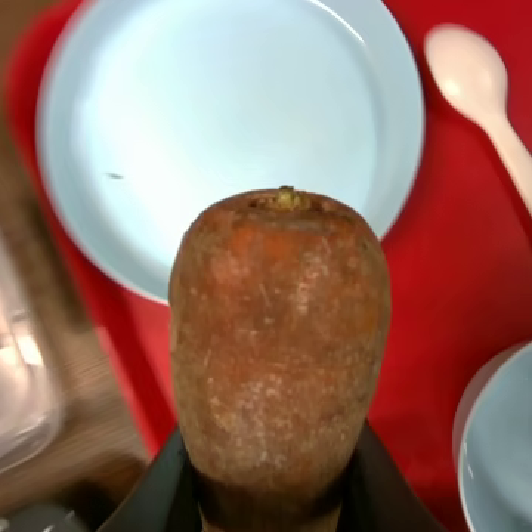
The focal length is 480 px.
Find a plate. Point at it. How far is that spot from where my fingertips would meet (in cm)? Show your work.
Where the fingertips would meet: pixel (270, 437), depth ≈ 9.5 cm
Plate: pixel (217, 98), depth ≈ 24.8 cm
Ahead = object depth - fingertip depth = 24.8 - 9.5 = 15.3 cm
Right of the fingertips ≈ -2.9 cm
Down from the fingertips ≈ -12.2 cm
Straight-line distance = √(ahead² + right² + down²) = √(15.3² + (-2.9)² + (-12.2)²) = 19.8 cm
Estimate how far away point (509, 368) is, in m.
0.230
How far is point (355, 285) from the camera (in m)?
0.066
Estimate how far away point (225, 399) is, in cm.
6.8
